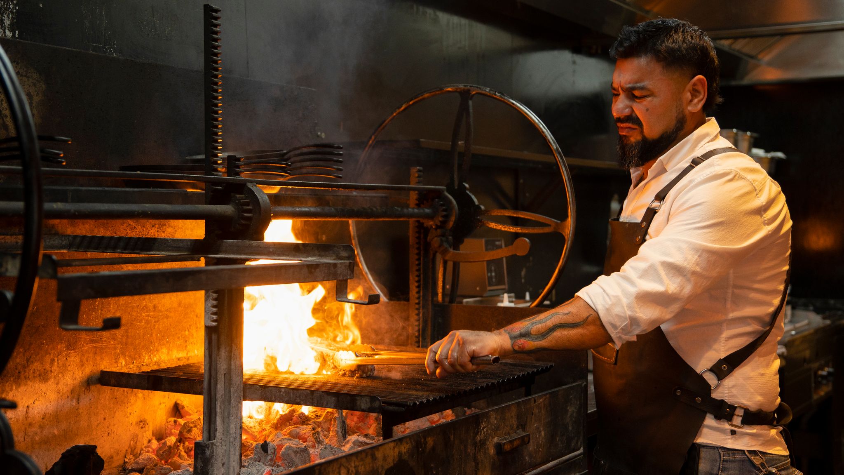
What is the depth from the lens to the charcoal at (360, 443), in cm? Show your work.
Opposite edges: (341, 448), (375, 436)
Real span parallel to the image plane: about 9.1 cm
Apparent span = sqrt((375 - 341)^2 + (448 - 436)^2) = 36 px
Focal length: about 780 px
Distance = focal length * real span / apparent span = 780 * 9.1 / 36 = 197.2 cm
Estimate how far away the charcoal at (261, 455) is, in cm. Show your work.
Opposite edges: (253, 449), (276, 456)
Real span parallel to the image plane: about 5.7 cm
Apparent span = sqrt((276 - 253)^2 + (456 - 449)^2) = 24 px
Distance = focal length * real span / apparent span = 780 * 5.7 / 24 = 185.2 cm
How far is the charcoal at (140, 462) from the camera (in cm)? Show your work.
Opposite edges: (125, 472), (155, 455)
Real span parallel to the image plane: about 8.6 cm
Apparent span = sqrt((155 - 125)^2 + (472 - 455)^2) = 34 px
Distance = focal length * real span / apparent span = 780 * 8.6 / 34 = 197.3 cm
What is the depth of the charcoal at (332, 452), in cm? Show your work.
Opposite edges: (318, 458), (344, 450)
Real span parallel to the image plane: about 6.4 cm
Apparent span = sqrt((344 - 318)^2 + (458 - 450)^2) = 27 px
Distance = focal length * real span / apparent span = 780 * 6.4 / 27 = 184.9 cm
